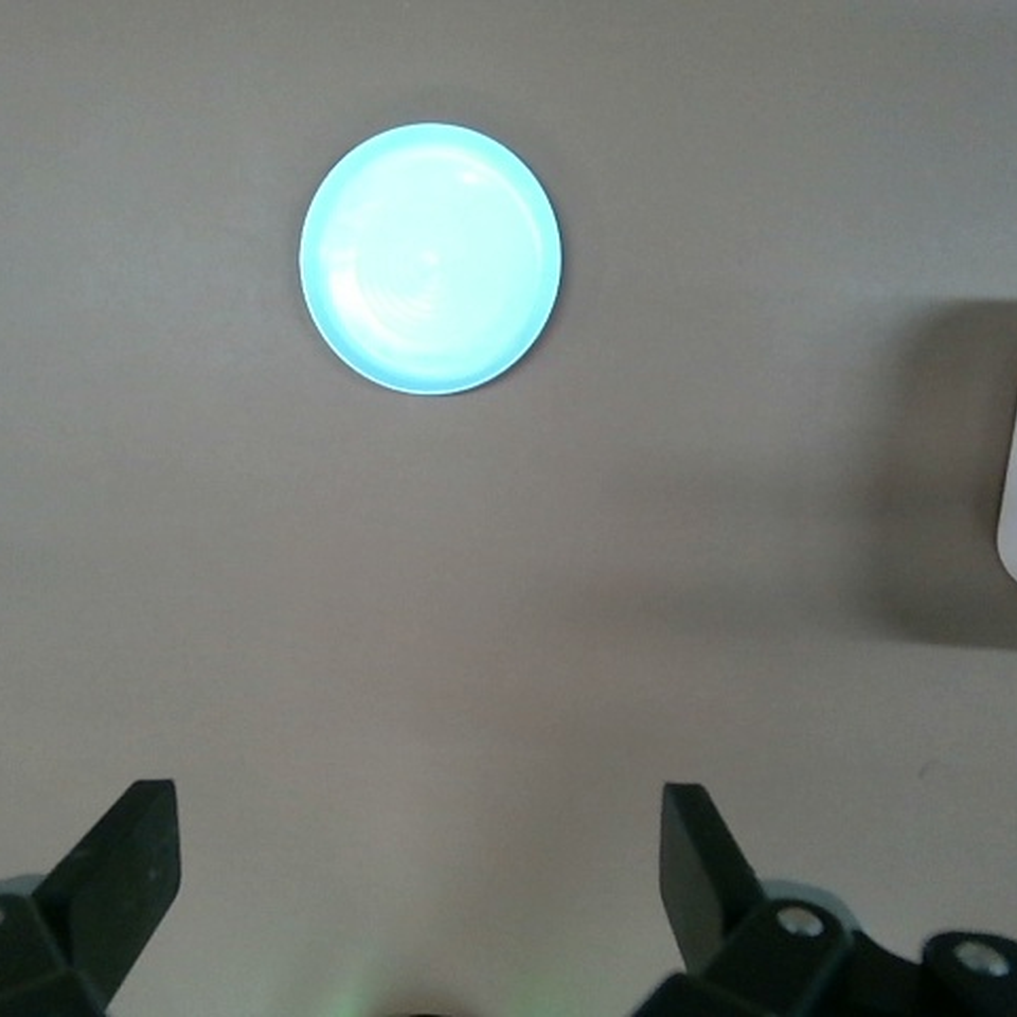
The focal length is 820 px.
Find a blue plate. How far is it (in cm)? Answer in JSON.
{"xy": [429, 248], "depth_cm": 58.8}
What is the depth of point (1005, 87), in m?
0.558
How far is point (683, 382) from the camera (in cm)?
60.3
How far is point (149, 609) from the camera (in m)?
0.655
